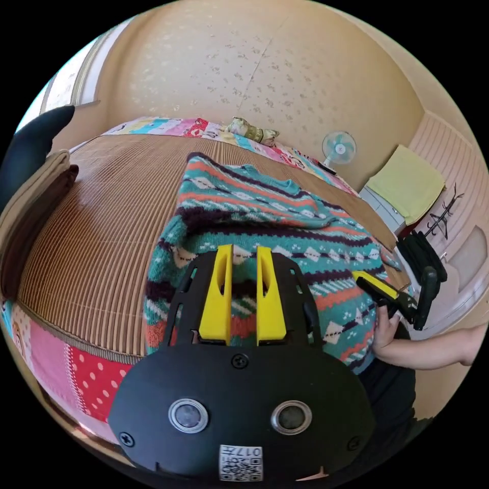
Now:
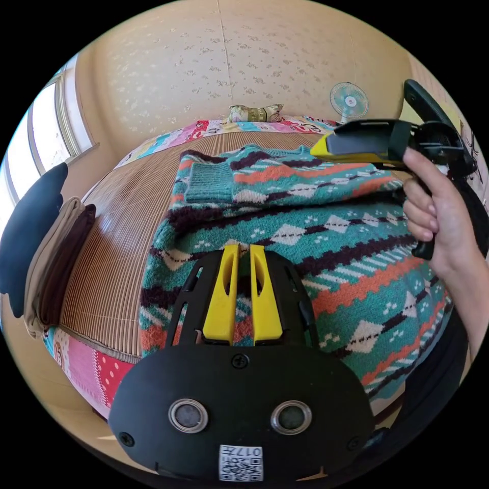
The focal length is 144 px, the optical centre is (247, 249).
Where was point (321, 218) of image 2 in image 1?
[302, 250]
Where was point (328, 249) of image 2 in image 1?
[306, 273]
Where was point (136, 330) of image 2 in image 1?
[132, 326]
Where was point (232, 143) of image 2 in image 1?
[230, 156]
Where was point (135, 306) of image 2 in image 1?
[130, 299]
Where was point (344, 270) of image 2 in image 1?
[316, 290]
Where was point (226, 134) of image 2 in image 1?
[225, 144]
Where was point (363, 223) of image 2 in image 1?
[329, 259]
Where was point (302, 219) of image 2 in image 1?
[289, 248]
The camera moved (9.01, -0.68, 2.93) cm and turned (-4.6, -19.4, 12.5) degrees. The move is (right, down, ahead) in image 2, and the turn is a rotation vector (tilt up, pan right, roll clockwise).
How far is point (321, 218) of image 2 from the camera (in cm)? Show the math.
Same point in image 1: (302, 250)
Lens distortion: too large to triangulate
Estimated depth ≈ 22.4 cm
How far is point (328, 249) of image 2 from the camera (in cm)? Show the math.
Same point in image 1: (306, 273)
Lens distortion: too large to triangulate
Estimated depth ≈ 18.5 cm
